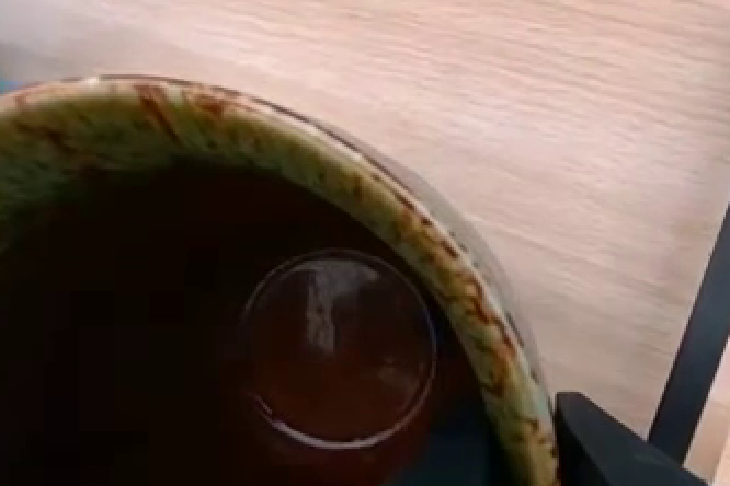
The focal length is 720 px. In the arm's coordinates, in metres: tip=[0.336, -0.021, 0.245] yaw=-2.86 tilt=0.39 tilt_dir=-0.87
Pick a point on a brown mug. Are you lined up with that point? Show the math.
Brown mug: pixel (139, 379)
Going straight down, the gripper lands at: (559, 355)
Gap right in the picture ≈ -0.081 m
Gap up in the picture ≈ 0.002 m
Picture right, in the arm's axes = (cos(yaw), sin(yaw)) = (cos(-2.86), sin(-2.86)) = (-0.961, -0.278)
Picture up, in the arm's axes = (-sin(yaw), cos(yaw)) = (0.278, -0.961)
Move = gap right × picture right + gap up × picture up = -0.081 × (-0.961, -0.278) + 0.002 × (0.278, -0.961) = (0.078, 0.021) m
Goal = tip + move = (0.336, -0.021) + (0.078, 0.021) = (0.414, 0.000) m
Length of the move = √(0.078² + 0.021²) = 0.081 m
Lined up (within 0.02 m)? 0.081 ≥ 0.02, so no
